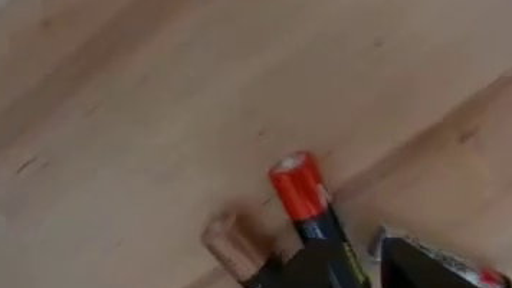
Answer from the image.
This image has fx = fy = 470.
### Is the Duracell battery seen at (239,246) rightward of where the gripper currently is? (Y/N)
N.

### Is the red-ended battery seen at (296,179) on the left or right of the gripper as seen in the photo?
Left, judging by the image.

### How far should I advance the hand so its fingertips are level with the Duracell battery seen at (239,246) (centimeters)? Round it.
Roughly 3 centimeters.

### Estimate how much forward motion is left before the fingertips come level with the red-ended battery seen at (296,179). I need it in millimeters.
Looks like 25 millimeters.

